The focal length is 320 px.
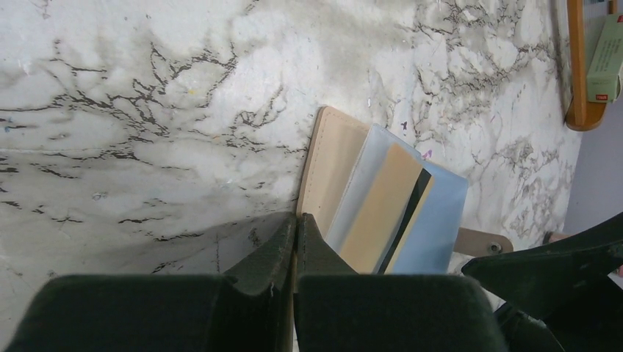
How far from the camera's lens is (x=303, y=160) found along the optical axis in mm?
152

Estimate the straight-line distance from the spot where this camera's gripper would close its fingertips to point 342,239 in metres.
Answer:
0.04

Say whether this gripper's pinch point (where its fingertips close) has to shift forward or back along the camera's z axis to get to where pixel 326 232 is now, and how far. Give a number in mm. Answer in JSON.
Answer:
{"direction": "forward", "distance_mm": 22}

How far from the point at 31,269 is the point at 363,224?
0.15 metres

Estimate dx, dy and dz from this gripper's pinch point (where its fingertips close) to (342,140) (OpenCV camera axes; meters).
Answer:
(0.022, -0.039, 0.017)

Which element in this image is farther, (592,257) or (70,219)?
(592,257)

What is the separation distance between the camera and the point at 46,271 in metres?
0.09

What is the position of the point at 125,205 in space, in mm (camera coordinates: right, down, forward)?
(-63, 9, 105)

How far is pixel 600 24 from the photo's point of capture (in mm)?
446

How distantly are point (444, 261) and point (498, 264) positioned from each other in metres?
0.06

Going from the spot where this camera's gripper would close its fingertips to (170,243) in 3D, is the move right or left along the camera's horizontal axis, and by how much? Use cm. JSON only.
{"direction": "left", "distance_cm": 4.6}

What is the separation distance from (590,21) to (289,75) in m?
0.49

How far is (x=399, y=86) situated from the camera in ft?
0.63

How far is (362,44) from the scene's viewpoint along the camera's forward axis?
16.5 cm

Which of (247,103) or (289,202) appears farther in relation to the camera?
(289,202)

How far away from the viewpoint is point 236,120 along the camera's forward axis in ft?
0.41

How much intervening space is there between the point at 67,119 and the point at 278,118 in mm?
74

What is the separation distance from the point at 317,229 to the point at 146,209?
2.37 inches

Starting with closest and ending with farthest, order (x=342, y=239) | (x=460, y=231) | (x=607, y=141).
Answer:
(x=342, y=239), (x=460, y=231), (x=607, y=141)

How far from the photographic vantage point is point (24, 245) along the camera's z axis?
3.52 inches

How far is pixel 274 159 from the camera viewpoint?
14.1 centimetres

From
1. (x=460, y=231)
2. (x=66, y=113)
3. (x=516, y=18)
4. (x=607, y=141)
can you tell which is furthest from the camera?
(x=607, y=141)

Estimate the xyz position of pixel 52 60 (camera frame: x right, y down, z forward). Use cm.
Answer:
(-7.2, -3.3, 8.7)

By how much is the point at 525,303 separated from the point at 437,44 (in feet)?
0.59

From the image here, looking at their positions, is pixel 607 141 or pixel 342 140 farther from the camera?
pixel 607 141

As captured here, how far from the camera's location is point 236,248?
136 mm

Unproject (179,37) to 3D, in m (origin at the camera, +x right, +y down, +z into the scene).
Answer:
(-0.046, -0.048, 0.107)
